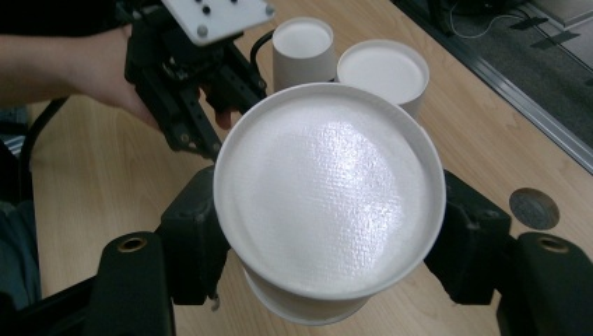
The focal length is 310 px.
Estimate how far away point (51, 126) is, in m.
0.434
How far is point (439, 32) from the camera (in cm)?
135.1
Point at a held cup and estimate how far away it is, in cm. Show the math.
Location: (329, 189)
Edges: (260, 101), (391, 284)
Size in pixels = √((391 - 260)² + (284 - 101)²) = 225 px
Actual size ≈ 5.6 cm
Distance = focal length × actual size / size in pixels = 310 × 5.6 / 225 = 7.7 cm
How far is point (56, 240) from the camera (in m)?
0.351
